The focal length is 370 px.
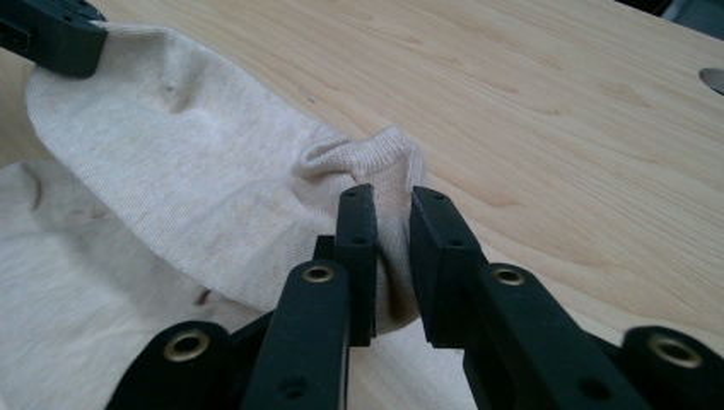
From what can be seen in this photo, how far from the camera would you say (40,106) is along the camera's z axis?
12.1 centimetres

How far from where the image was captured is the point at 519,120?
9.48 inches

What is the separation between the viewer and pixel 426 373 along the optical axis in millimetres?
141

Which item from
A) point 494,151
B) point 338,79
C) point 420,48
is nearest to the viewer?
point 494,151

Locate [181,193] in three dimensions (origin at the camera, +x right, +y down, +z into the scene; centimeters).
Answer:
(-5.5, -0.4, 11.5)

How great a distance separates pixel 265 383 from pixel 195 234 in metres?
0.066

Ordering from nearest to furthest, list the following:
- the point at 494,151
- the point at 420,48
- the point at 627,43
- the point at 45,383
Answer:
the point at 45,383, the point at 494,151, the point at 420,48, the point at 627,43

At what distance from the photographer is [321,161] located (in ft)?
0.361

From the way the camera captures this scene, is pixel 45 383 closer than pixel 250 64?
Yes

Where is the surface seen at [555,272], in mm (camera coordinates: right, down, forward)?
(92, 31, 173)

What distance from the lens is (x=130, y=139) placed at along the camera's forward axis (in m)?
0.125

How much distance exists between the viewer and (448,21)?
315mm

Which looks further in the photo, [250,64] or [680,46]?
[680,46]

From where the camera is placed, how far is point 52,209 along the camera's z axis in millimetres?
164

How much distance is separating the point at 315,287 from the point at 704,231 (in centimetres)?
23.4

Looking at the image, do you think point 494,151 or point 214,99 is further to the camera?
point 494,151

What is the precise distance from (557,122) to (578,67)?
83 mm

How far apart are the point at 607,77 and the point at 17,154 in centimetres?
38.6

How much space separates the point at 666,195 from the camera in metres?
0.213

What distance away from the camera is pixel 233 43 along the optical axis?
0.872ft

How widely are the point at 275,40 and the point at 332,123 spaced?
9.9cm

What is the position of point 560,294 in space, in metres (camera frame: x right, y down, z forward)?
(0.090, 0.040, 0.166)

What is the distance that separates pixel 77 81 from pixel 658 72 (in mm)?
387
